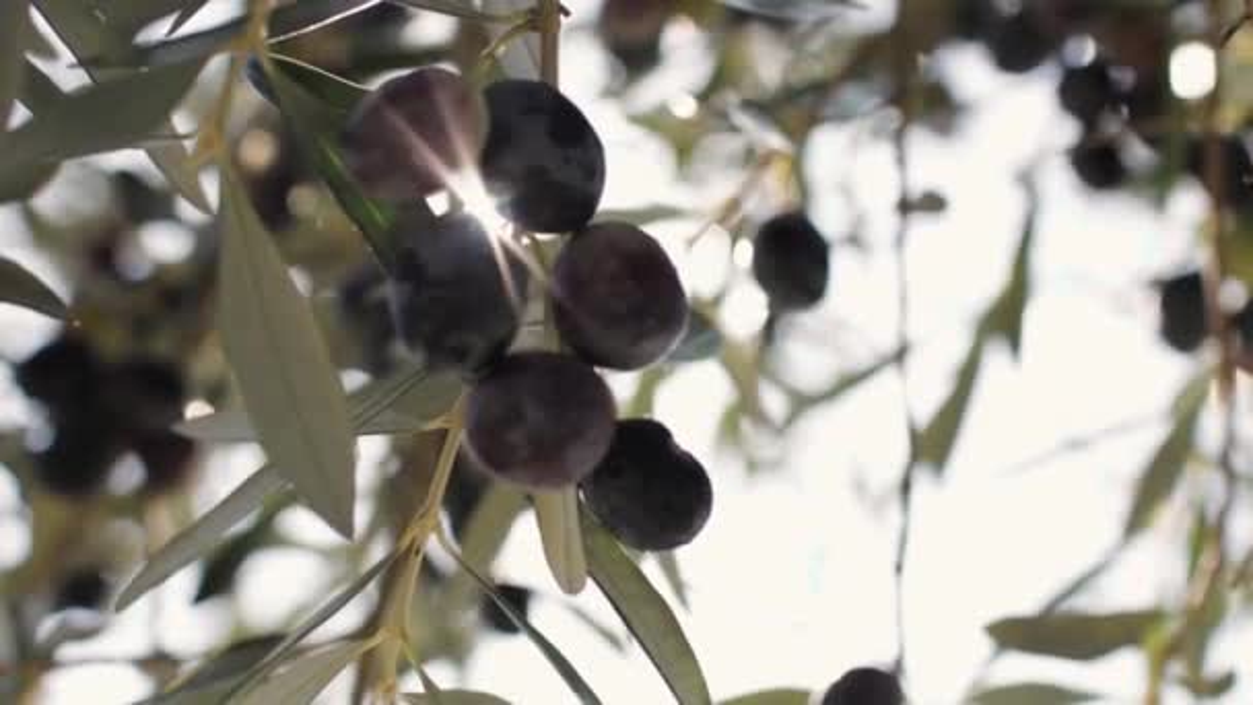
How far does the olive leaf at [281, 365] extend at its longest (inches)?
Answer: I'd guess 1.9 inches.
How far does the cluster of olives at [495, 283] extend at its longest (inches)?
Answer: I'd guess 2.6 inches.
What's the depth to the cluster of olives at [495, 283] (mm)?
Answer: The camera is 322 millimetres from the cluster of olives at [495, 283].
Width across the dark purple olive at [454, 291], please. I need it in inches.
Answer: roughly 0.7 inches
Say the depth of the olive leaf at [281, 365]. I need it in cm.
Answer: The depth is 32.3 centimetres.
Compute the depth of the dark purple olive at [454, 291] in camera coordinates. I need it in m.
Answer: About 0.319 metres from the camera.
